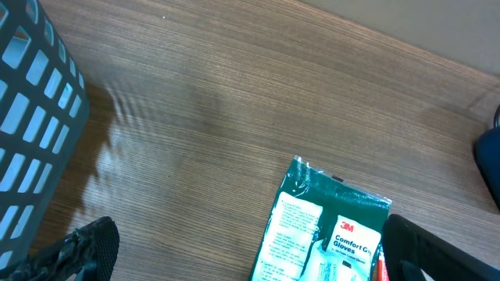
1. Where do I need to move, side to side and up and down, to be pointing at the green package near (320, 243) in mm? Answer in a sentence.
The planar move that aligns the end effector with the green package is 78 mm to the right and 154 mm down.
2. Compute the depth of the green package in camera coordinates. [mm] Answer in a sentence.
In this image, the depth of the green package is roughly 281 mm.
